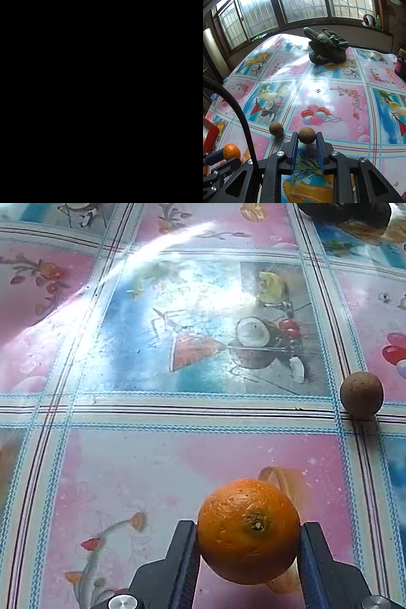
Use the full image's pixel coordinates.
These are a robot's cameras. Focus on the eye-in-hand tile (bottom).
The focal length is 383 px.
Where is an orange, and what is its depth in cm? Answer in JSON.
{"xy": [249, 532], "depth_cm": 10.8}
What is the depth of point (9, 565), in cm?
13.1
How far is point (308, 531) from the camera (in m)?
0.113
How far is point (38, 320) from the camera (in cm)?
20.6
